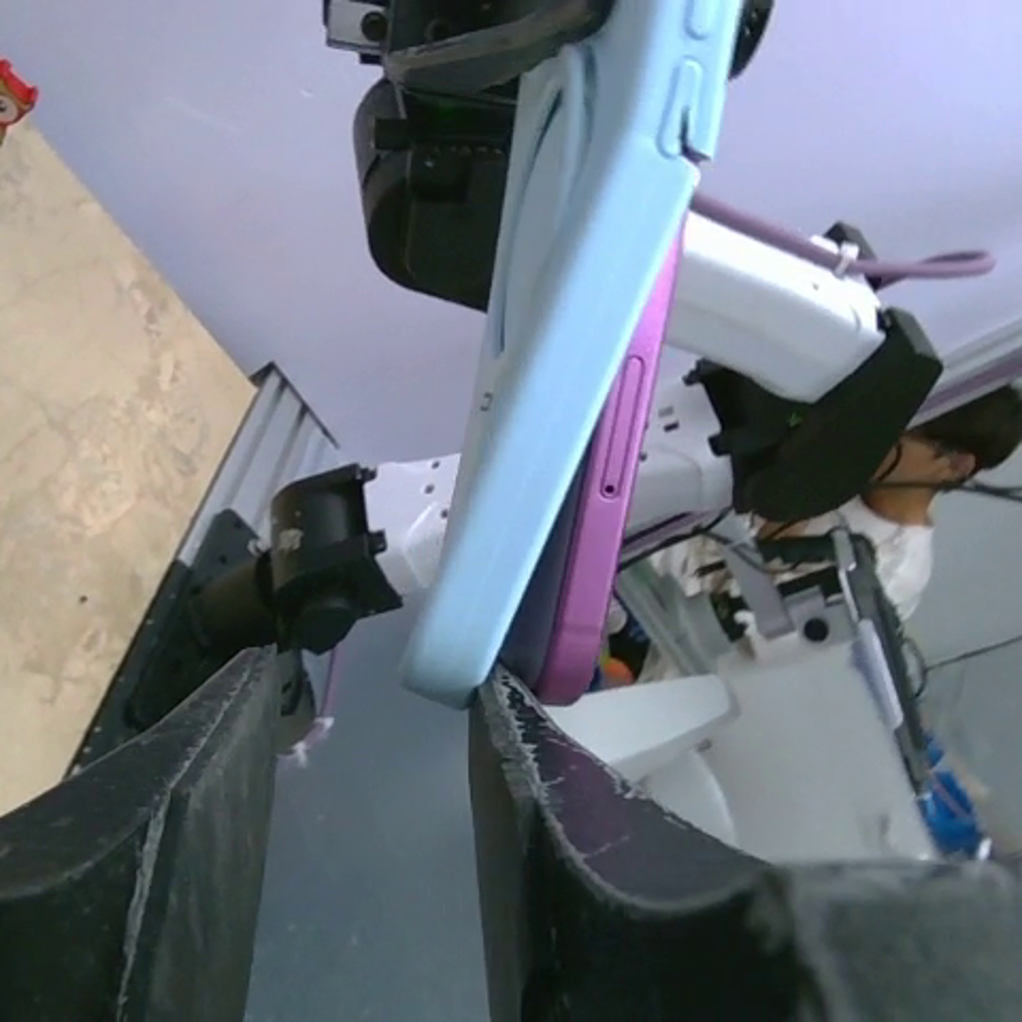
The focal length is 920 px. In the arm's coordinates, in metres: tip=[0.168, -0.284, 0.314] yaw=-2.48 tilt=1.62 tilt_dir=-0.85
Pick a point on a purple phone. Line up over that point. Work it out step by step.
Purple phone: pixel (558, 627)
Where the gripper would land: (369, 669)
Error right in the picture ≈ 0.007 m
Error up in the picture ≈ -0.001 m
Picture right, in the arm's axes = (cos(yaw), sin(yaw)) = (cos(-2.48), sin(-2.48)) = (-0.789, -0.614)
Picture up, in the arm's axes = (-sin(yaw), cos(yaw)) = (0.614, -0.789)
Move = error right · picture right + error up · picture up = 0.007 · (-0.789, -0.614) + (-0.001) · (0.614, -0.789) = (-0.006, -0.004) m
Goal = tip + move = (0.168, -0.284) + (-0.006, -0.004) = (0.162, -0.288) m
Distance to move = √((-0.006)² + (-0.004)²) = 0.007 m
Lined up to begin with (within 0.02 m)? 0.007 < 0.02, so yes
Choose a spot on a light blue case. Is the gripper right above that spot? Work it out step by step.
Light blue case: pixel (620, 101)
Where the gripper would land: (369, 669)
Error right in the picture ≈ -0.041 m (measured in the arm's xy plane; from this camera angle, the point appears right of the landing spot)
Error up in the picture ≈ 0.036 m
Picture right, in the arm's axes = (cos(yaw), sin(yaw)) = (cos(-2.48), sin(-2.48)) = (-0.789, -0.614)
Picture up, in the arm's axes = (-sin(yaw), cos(yaw)) = (0.614, -0.789)
Move = error right · picture right + error up · picture up = -0.041 · (-0.789, -0.614) + 0.036 · (0.614, -0.789) = (0.054, -0.003) m
Goal = tip + move = (0.168, -0.284) + (0.054, -0.003) = (0.222, -0.287) m
Distance to move = √(0.054² + (-0.003)²) = 0.054 m
Lined up (within 0.02 m)? 0.054 ≥ 0.02, so no
